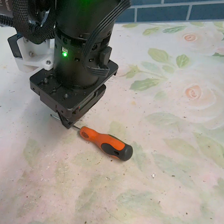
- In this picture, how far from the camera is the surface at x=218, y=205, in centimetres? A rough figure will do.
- around 24 cm
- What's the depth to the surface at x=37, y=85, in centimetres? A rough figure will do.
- around 21 cm
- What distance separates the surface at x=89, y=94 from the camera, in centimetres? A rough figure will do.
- around 21 cm
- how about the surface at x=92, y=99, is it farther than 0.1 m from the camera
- yep
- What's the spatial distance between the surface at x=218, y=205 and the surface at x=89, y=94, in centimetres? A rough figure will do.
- around 19 cm
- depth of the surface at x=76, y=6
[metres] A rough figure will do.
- around 0.15 m
